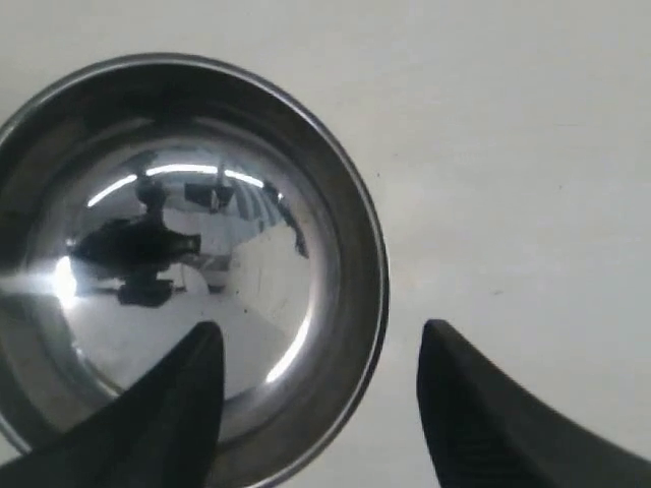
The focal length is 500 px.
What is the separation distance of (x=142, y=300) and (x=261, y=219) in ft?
0.169

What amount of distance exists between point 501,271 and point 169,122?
0.476 feet

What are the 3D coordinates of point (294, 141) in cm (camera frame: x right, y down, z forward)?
(-0.9, -2.6, 15.7)

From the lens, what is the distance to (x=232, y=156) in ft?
0.565

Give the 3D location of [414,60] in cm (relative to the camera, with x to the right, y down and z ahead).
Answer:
(3.8, -6.9, 21.3)

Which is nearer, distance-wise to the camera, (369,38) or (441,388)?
(441,388)

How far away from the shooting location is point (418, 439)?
21.7 cm

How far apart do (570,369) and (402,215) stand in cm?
9.5

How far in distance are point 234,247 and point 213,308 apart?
0.024m

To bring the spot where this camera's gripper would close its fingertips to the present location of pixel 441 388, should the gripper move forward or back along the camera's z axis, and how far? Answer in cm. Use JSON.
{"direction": "back", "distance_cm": 1.9}

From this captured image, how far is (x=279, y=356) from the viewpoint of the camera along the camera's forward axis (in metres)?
0.177

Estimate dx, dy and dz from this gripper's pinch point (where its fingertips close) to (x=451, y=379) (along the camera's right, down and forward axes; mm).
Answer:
(25, -2, -24)

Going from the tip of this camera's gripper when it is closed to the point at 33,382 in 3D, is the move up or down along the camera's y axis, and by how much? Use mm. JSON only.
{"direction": "down", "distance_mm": 21}

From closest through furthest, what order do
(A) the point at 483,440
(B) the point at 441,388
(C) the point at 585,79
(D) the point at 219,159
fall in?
(A) the point at 483,440, (B) the point at 441,388, (D) the point at 219,159, (C) the point at 585,79

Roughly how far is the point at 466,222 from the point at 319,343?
0.086 m

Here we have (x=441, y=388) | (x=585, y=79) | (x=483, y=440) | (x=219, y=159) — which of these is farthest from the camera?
(x=585, y=79)

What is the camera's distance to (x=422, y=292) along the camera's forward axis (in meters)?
0.215

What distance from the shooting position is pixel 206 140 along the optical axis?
0.562 feet

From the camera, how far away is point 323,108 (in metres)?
0.216

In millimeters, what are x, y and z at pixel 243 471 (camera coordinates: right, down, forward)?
(-25, 77, 158)

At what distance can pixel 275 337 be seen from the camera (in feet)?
0.585

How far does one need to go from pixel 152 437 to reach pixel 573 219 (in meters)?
0.192

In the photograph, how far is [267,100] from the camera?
153 mm

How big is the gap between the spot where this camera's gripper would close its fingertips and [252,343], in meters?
0.065

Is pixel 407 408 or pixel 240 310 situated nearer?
pixel 240 310

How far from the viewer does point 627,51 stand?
20.7 cm

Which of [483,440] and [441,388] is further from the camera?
[441,388]
